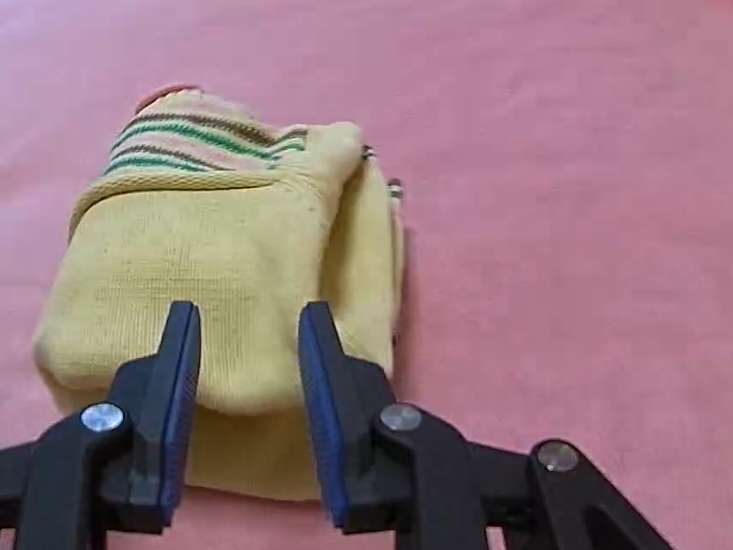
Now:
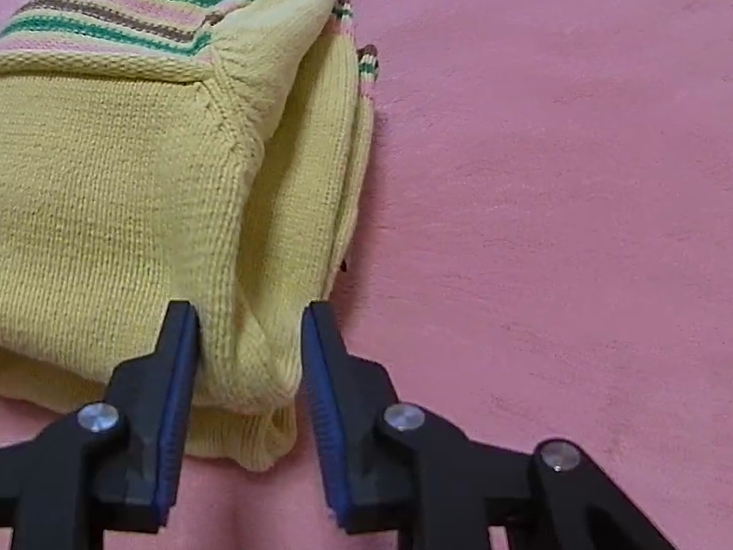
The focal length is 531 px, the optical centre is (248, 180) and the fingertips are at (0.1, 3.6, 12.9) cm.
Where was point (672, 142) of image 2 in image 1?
[654, 215]
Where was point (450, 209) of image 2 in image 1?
[471, 299]
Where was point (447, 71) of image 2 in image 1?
[459, 189]
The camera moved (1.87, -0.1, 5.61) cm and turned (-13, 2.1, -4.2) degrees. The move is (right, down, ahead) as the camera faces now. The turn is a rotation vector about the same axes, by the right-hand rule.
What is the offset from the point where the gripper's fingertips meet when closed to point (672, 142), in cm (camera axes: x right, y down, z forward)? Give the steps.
In image 1: (654, 215)
Lens distortion: too large to triangulate
Depth: about 21.7 cm
Right of the camera: about 22.7 cm
Down from the camera: about -2.0 cm
Offset = (right, down, depth) - fingertips = (22.7, -2.0, 21.7) - (0.1, 3.6, 12.9) = (22.6, -5.6, 8.8) cm
Between the fingers? no
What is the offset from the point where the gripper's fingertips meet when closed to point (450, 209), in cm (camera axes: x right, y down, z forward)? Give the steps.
In image 1: (471, 299)
Lens distortion: too large to triangulate
Depth: about 20.8 cm
Right of the camera: about 8.4 cm
Down from the camera: about 1.2 cm
Offset = (right, down, depth) - fingertips = (8.4, 1.2, 20.8) - (0.1, 3.6, 12.9) = (8.3, -2.4, 7.9) cm
Between the fingers? no
